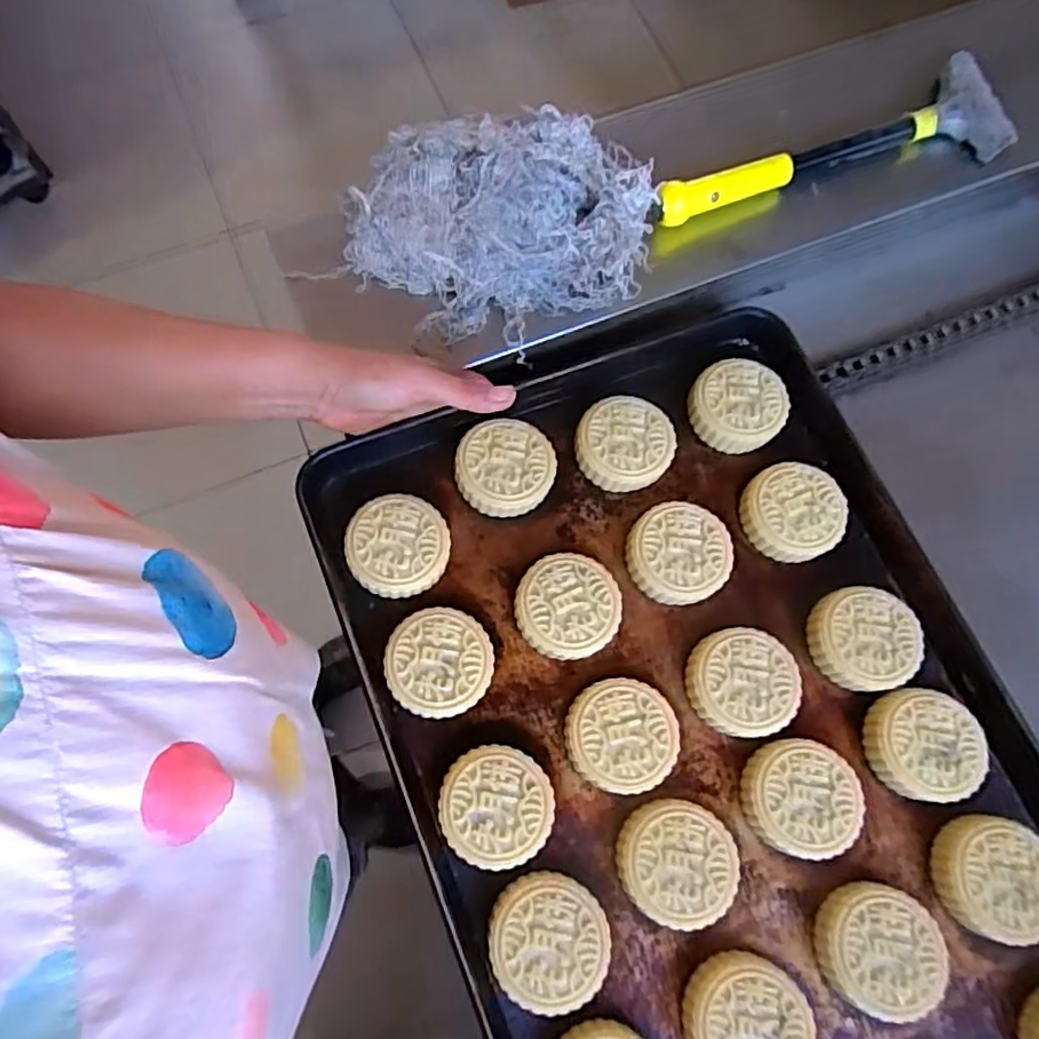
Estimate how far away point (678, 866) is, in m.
0.421
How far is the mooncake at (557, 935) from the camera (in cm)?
41.7
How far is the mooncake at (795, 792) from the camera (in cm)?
45.1
